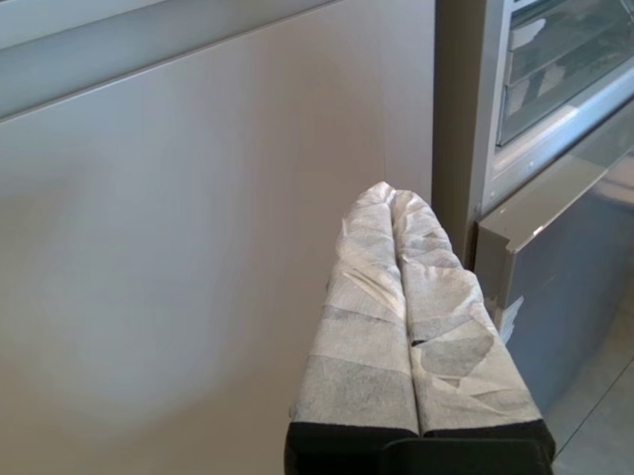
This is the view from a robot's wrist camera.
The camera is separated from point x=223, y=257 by 37.0 cm.
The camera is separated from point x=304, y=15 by 31.1 cm.
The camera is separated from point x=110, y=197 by 29.3 cm.
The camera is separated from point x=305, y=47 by 32.5 cm.
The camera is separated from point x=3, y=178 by 25.3 cm.
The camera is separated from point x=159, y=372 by 38.6 cm.
